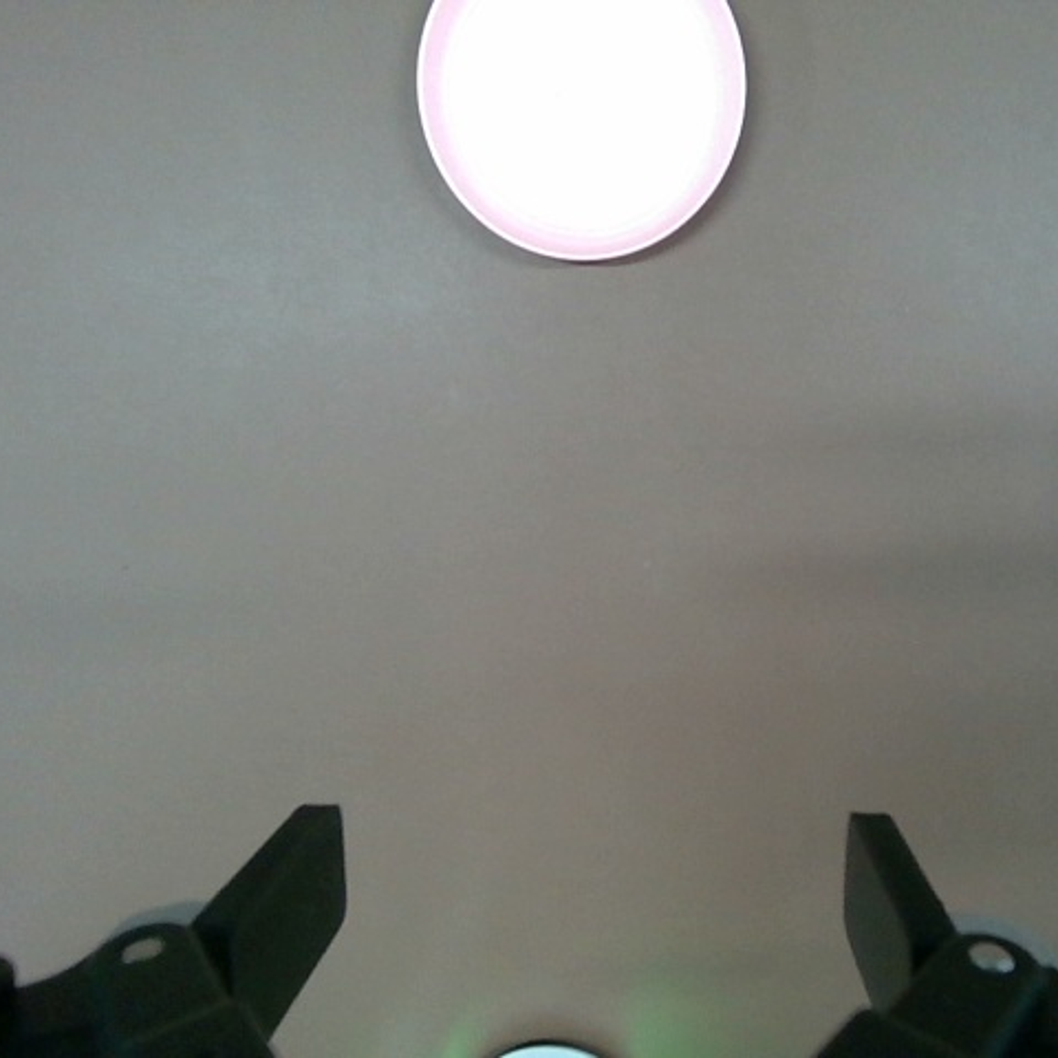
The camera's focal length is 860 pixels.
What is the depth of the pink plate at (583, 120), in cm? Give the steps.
Real span ≈ 19.3 cm
Edge pixels: (424, 130), (739, 130)
Span in pixels = 739 − 424 = 315 px
Depth = focal length × real span / span in pixels = 860 × 19.3 / 315 = 52.7 cm
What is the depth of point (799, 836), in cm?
65.6
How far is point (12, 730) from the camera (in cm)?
62.3
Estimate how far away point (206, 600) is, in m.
0.60
